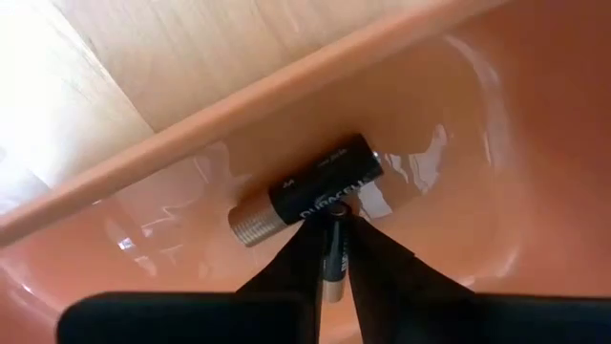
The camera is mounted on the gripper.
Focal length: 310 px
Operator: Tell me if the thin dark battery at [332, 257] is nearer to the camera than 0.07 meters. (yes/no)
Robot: No
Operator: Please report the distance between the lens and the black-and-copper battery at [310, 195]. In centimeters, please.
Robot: Looks like 9.2 centimeters.
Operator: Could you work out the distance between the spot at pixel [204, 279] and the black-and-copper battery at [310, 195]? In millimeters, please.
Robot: Roughly 60 millimeters.
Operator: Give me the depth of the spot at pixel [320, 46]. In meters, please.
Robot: About 0.082 meters.
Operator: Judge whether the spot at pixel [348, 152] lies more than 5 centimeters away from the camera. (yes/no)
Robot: Yes
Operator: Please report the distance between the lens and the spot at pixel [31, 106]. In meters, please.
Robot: Roughly 0.091 meters.
